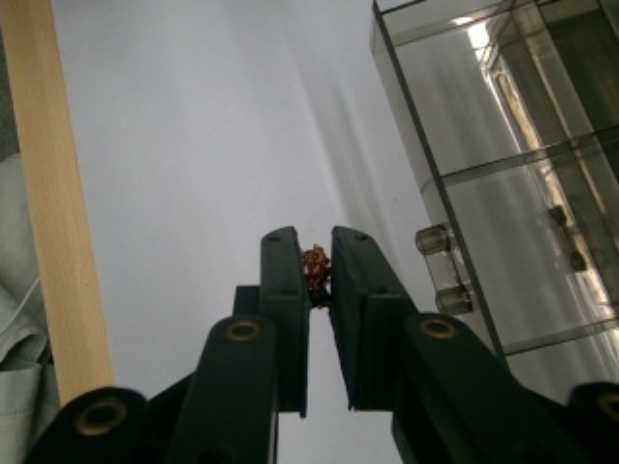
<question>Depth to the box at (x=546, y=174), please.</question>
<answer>8.6 inches</answer>
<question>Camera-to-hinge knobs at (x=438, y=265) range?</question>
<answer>6.6 inches</answer>
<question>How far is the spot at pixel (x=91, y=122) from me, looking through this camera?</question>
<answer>9.2 inches</answer>
